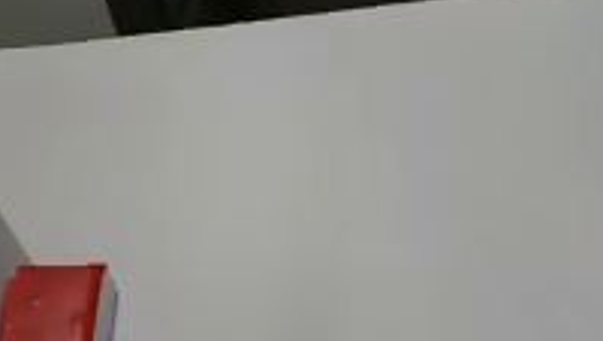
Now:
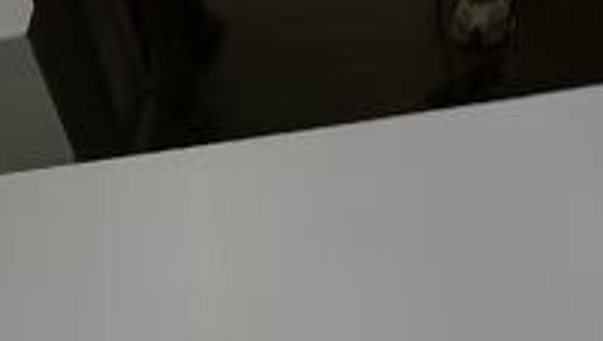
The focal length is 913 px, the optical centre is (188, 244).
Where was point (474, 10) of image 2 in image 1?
out of view
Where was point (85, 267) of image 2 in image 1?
[143, 142]
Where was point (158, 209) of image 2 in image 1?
[220, 86]
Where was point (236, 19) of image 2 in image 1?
out of view
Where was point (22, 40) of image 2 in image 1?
out of view
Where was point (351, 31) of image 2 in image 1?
out of view
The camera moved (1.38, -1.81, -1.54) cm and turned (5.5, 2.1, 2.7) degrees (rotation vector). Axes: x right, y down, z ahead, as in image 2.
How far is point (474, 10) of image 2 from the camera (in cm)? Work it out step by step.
Match in image 1: out of view, so can't triangulate
Depth ≈ 188.7 cm
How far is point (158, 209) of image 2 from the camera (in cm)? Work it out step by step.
Match in image 1: (220, 86)
Lens distortion: small
Without the rotation = (220, 86) rotated by (-5.5, -2.1, -2.7) degrees = (181, 175)
Parallax in y = 175 − 209 = -34 px
Pixels from centre = 175 − 244 = -69 px
Depth = (focal length × move down − pixels from centre × move ahead) ÷ parallax = (913 × (-1.81) − (-69) × (-1.54)) ÷ (-34) = (-1652.53 − 106.26) ÷ (-34) = -1758.79 ÷ (-34) = 51.7 cm
